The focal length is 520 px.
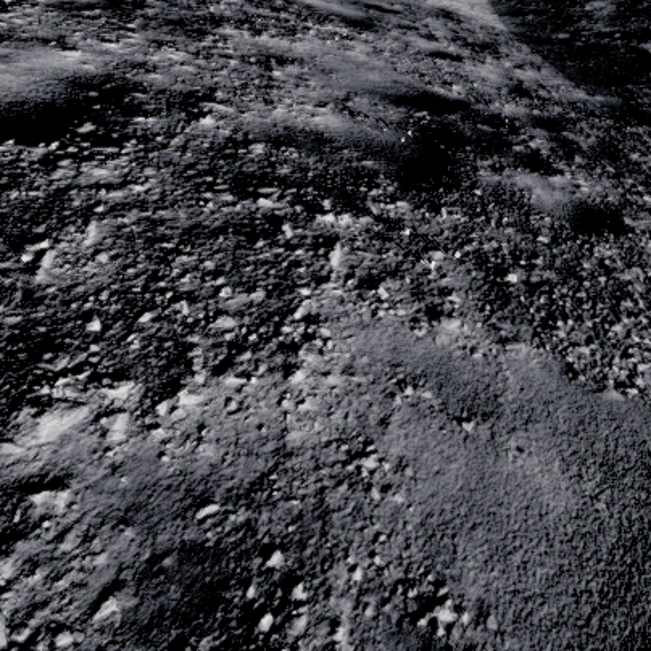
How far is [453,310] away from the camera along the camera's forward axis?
2.09m

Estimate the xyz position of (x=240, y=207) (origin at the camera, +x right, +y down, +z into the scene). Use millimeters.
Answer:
(-379, -529, 2222)

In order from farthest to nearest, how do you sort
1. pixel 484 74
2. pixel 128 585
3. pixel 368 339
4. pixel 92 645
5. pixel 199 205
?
pixel 484 74 → pixel 199 205 → pixel 368 339 → pixel 128 585 → pixel 92 645

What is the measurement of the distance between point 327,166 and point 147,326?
66.8 inches

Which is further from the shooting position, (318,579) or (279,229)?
(279,229)

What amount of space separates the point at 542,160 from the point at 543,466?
3323 mm

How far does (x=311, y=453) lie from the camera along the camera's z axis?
1.39 metres

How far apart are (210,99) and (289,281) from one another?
179 centimetres

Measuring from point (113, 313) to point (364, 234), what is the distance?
1238 mm

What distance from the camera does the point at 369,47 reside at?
5.53m

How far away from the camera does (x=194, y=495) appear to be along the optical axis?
47.2 inches

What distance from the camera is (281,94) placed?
3.54m

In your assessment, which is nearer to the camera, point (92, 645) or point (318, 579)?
point (92, 645)

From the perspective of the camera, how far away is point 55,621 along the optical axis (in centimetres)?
94

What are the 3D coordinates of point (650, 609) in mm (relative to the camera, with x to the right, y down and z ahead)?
(780, 683, 1375)

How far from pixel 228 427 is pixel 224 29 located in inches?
162

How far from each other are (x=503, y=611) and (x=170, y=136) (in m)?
2.40

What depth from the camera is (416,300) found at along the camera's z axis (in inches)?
81.3

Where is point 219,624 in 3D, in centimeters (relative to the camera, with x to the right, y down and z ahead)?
(-21, 58, 103)

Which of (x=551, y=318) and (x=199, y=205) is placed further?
(x=551, y=318)

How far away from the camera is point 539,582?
133cm

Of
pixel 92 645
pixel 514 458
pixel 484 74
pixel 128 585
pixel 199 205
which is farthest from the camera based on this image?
pixel 484 74

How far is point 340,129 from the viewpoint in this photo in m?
3.41
